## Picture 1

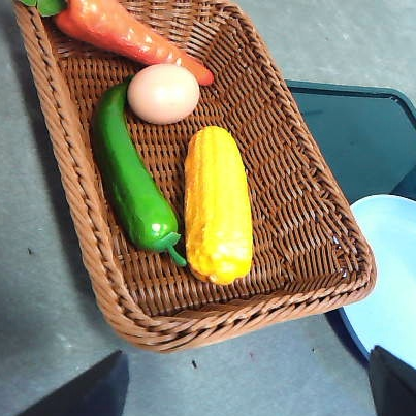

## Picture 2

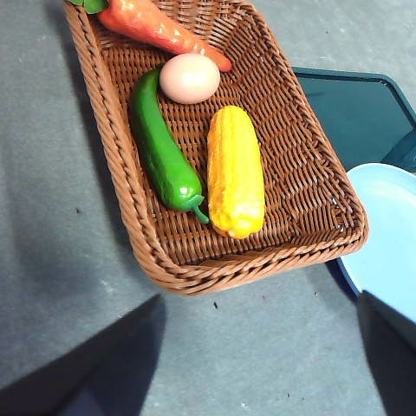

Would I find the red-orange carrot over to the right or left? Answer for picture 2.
left
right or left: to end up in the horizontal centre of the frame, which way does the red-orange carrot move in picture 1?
right
